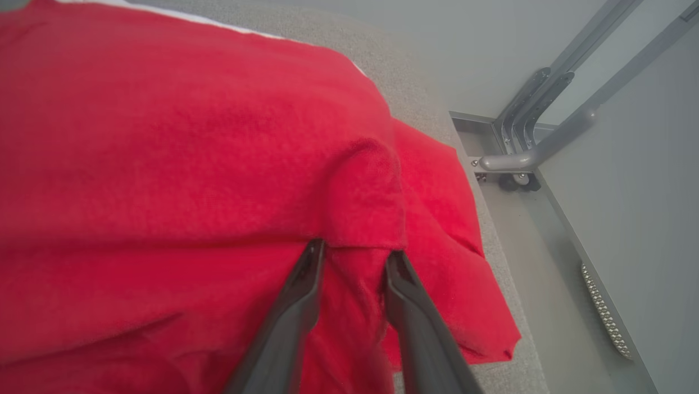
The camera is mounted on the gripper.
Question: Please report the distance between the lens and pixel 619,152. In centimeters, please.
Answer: Looks like 51.3 cm.

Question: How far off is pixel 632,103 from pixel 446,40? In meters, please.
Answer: Close to 0.361 m.

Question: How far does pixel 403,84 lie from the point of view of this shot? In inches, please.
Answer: The camera is 11.2 in from pixel 403,84.

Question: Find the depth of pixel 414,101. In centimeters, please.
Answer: It's roughly 27.1 cm from the lens.

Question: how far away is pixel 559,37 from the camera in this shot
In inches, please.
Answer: Approximately 23.9 in.

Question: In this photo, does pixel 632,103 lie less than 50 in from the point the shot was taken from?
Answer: yes

